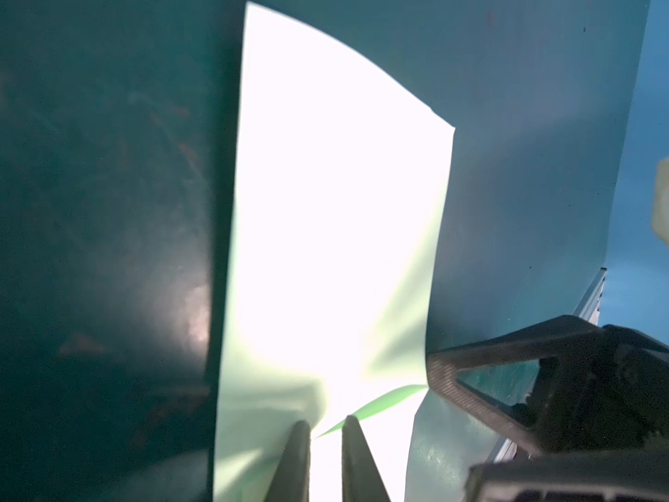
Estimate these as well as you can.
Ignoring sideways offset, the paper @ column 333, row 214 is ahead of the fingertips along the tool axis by 2.1 centimeters.
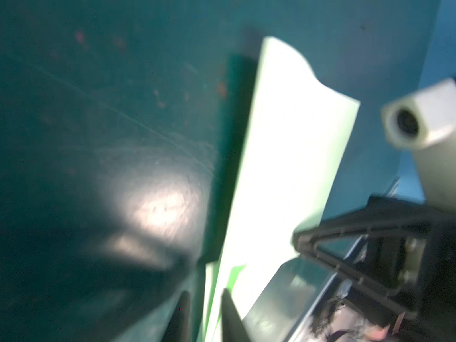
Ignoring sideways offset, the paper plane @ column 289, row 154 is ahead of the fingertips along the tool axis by 5.1 centimeters.
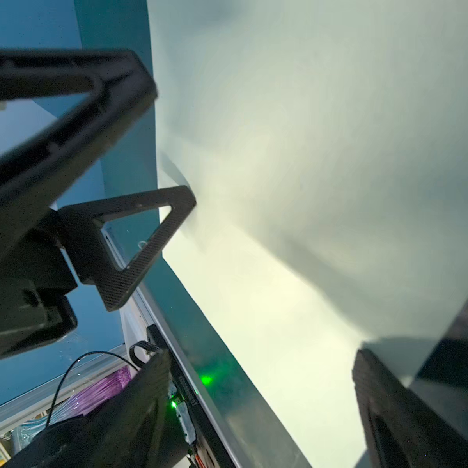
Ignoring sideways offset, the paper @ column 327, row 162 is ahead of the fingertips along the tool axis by 2.3 centimeters.
